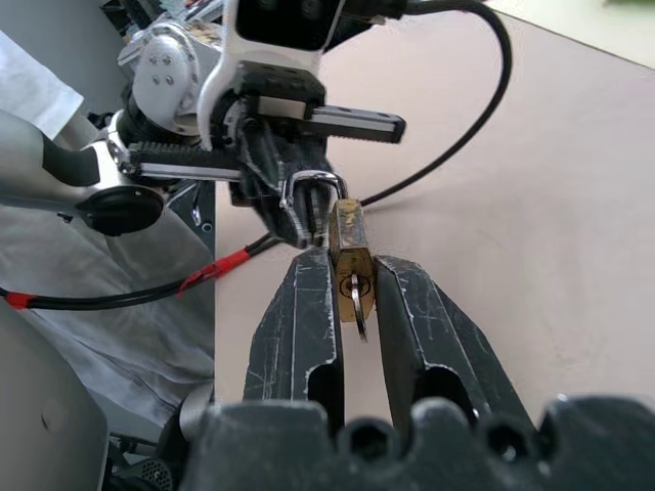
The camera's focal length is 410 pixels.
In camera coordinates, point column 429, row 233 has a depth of two hundred seventy-seven millimetres.
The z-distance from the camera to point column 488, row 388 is sixty millimetres.
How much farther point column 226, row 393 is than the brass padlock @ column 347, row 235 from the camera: one hundred seventy-one millimetres.
